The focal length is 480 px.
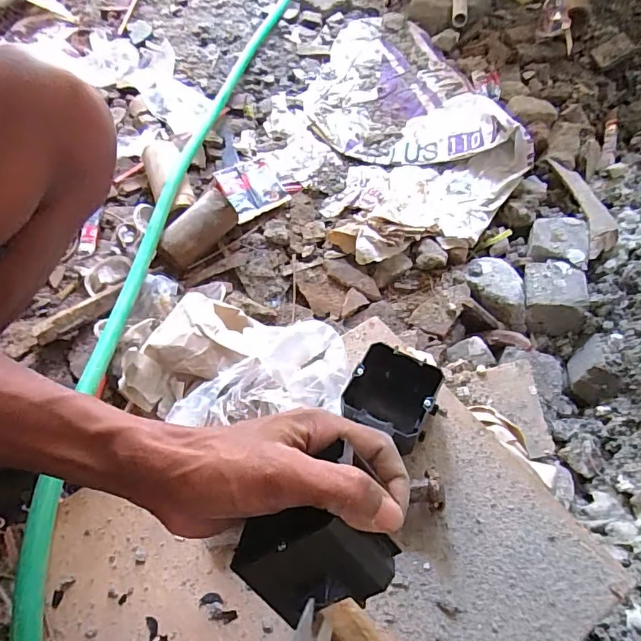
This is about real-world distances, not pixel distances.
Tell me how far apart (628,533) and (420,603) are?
23.9 cm

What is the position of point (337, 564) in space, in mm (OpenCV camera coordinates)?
(8, 111, 217)

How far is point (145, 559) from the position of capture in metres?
0.358

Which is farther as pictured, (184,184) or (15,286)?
(184,184)

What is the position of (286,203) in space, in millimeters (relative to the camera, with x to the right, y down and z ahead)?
(-52, -181, 746)

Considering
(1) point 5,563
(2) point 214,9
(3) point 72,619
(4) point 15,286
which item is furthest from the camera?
(2) point 214,9

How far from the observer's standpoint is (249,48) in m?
0.951

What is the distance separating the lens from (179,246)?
2.176ft

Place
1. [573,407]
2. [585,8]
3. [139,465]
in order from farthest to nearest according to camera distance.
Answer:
[585,8] → [573,407] → [139,465]

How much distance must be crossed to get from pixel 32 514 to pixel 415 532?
290mm

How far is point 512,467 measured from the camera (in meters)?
0.380

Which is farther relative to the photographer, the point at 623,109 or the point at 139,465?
the point at 623,109

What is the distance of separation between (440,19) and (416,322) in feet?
2.241

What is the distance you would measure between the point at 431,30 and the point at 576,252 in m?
0.595

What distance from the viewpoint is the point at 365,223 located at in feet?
2.213

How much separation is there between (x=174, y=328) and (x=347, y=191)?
0.394m

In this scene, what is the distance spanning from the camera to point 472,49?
92.8cm

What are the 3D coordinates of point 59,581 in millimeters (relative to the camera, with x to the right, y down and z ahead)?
(-190, 191, 348)

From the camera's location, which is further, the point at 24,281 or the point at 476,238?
the point at 476,238

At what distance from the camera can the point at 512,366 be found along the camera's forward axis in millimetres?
562

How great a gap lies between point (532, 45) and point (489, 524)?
0.880m

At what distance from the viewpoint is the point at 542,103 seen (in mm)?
789

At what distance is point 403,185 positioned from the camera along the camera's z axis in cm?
74.7
